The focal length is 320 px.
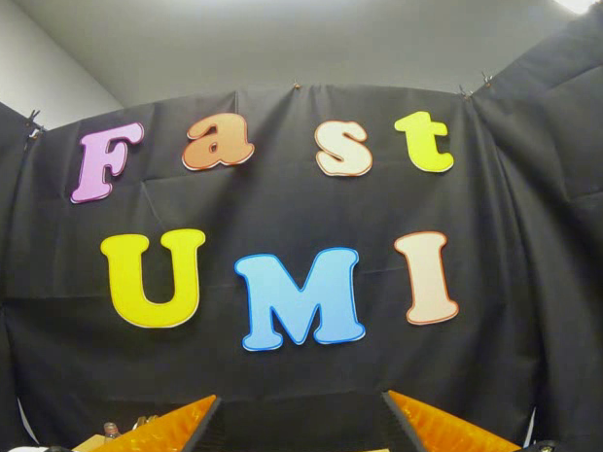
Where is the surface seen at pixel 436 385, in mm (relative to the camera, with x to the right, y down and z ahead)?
(396, 505, 732)

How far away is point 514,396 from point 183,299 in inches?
40.86

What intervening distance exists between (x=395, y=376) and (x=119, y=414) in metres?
0.850

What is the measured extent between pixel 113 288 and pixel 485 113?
1491mm

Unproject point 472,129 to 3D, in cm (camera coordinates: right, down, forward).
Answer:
(66.5, -45.6, 105.9)

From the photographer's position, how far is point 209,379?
2.418 feet

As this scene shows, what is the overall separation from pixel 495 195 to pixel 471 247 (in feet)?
0.764

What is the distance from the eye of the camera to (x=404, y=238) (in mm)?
887

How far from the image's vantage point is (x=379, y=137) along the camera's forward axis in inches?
40.37

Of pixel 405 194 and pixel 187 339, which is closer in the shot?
pixel 187 339

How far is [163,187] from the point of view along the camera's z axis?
897mm

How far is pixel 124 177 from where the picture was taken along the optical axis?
90.2 centimetres

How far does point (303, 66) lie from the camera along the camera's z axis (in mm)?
2197

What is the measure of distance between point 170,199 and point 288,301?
0.488 meters

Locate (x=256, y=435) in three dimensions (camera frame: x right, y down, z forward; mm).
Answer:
(-129, 668, 694)

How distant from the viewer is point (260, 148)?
0.977m

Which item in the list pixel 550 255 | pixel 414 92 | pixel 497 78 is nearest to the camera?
pixel 550 255

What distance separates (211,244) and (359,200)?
457 mm

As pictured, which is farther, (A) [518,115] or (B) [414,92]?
(B) [414,92]

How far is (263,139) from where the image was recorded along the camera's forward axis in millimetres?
988

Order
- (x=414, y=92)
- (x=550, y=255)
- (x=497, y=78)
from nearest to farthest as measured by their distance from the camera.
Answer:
(x=550, y=255), (x=497, y=78), (x=414, y=92)

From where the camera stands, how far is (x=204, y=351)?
2.501ft

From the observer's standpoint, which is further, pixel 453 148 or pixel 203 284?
pixel 453 148
